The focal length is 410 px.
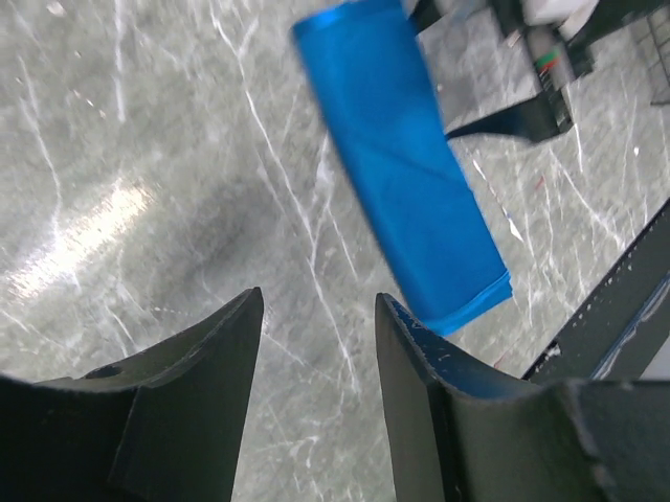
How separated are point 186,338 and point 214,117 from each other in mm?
200

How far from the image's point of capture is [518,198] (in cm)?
36.1

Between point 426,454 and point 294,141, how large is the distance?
0.24m

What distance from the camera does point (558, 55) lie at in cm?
18.3

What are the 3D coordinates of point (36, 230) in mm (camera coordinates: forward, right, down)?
(230, -169, -13)

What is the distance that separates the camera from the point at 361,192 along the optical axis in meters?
0.29

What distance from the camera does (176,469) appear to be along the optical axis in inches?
2.93

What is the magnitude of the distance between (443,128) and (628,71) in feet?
0.82

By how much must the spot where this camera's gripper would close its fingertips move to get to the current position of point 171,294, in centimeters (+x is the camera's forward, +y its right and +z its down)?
(11.0, -9.7, 0.8)

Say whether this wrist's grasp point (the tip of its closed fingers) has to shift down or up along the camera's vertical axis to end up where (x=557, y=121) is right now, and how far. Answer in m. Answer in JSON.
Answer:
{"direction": "up", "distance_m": 0.080}

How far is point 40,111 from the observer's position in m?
0.23

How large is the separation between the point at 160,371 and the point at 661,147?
53.3cm

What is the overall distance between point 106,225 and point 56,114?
2.64 inches

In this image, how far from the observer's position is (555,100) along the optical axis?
0.622ft

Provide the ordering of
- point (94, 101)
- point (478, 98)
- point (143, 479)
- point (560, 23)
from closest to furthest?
point (143, 479)
point (560, 23)
point (94, 101)
point (478, 98)

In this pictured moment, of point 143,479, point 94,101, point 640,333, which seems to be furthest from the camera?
point 640,333

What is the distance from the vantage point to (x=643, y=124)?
0.41 m

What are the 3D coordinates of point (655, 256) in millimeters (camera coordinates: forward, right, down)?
(434, 346, 3)

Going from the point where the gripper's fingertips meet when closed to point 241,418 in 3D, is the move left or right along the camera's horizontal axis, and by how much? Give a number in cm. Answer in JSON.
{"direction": "left", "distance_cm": 2.2}

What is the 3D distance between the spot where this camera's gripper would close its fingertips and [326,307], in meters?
0.15

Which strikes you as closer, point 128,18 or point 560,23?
point 560,23

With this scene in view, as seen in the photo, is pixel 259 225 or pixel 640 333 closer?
pixel 259 225

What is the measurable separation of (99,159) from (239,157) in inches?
3.21

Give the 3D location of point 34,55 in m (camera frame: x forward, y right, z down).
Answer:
(0.224, -0.165, -0.109)

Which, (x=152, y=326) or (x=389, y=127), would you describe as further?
(x=389, y=127)

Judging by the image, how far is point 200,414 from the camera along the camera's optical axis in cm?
8.6

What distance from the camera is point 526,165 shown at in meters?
0.36
